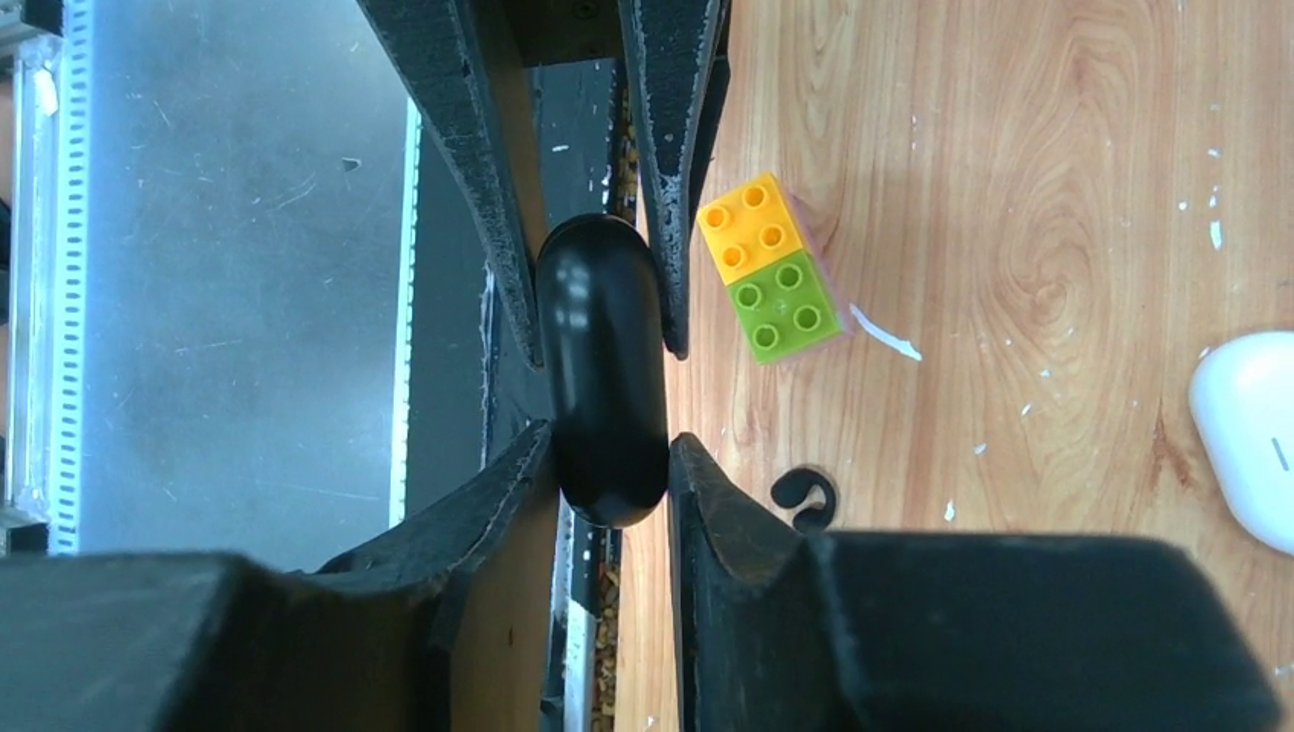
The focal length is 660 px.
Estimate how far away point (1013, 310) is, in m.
0.236
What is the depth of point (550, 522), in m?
0.123
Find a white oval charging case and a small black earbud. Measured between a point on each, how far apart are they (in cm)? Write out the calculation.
White oval charging case: pixel (1253, 443), depth ≈ 18.9 cm
Small black earbud: pixel (800, 491), depth ≈ 26.1 cm
Offset in the image plane ≈ 11.9 cm
Depth offset = 26.1 - 18.9 = 7.2 cm
Total distance = sqrt(offset in the image plane^2 + depth offset^2) = sqrt(11.9^2 + 7.2^2) = 13.9 cm
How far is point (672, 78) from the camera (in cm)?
11.3
